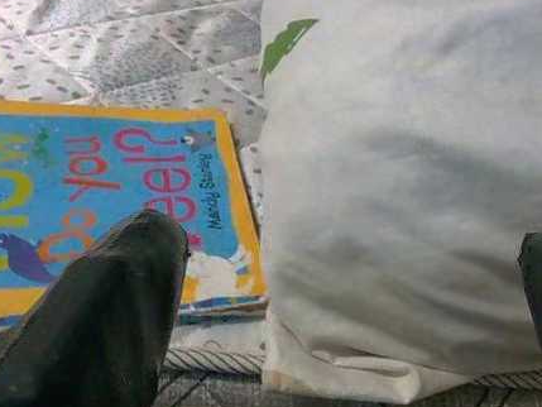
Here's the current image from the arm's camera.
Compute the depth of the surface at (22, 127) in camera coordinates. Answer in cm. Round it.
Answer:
Roughly 34 centimeters.
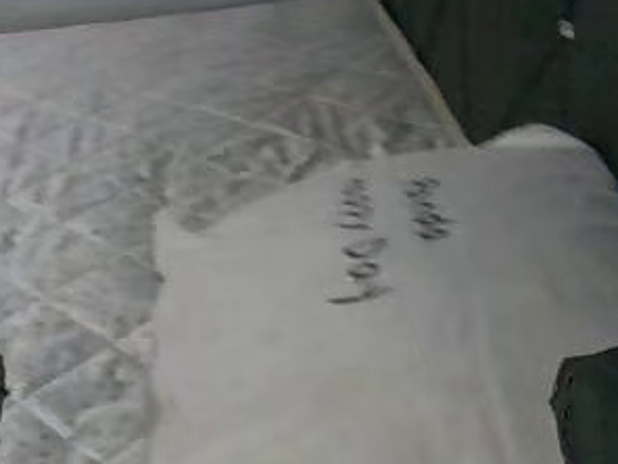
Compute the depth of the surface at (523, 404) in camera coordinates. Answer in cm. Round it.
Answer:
Roughly 37 centimeters.
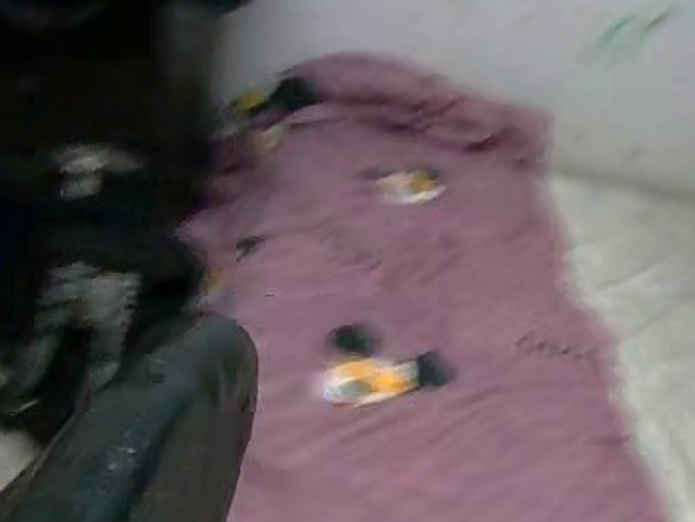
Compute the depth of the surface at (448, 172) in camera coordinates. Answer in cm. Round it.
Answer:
Roughly 119 centimeters.
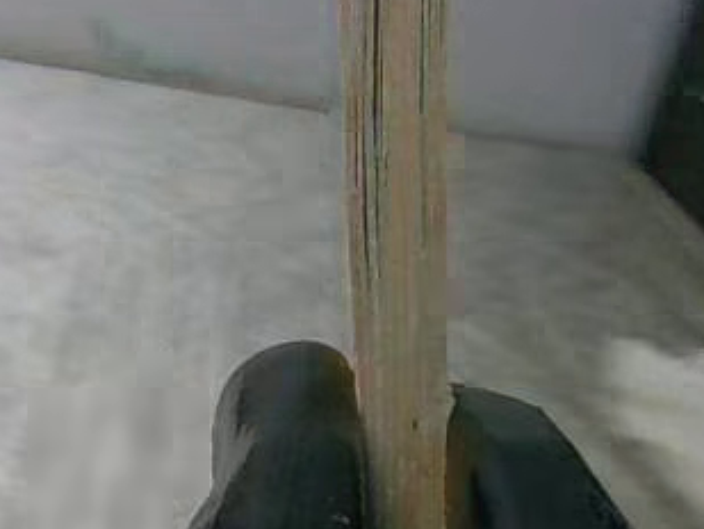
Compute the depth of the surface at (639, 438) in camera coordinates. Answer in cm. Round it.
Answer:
Roughly 75 centimeters.
